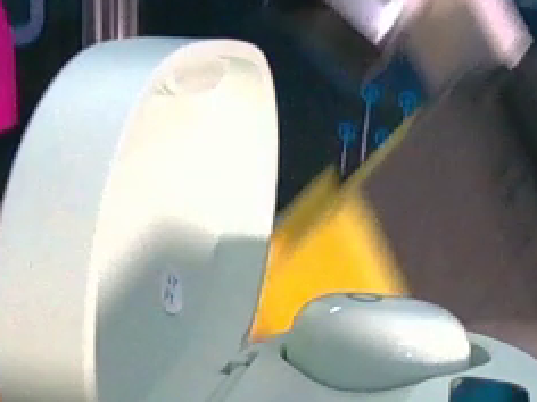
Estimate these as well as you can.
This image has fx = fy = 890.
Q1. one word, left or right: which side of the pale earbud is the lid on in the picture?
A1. left

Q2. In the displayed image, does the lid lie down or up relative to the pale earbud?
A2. up

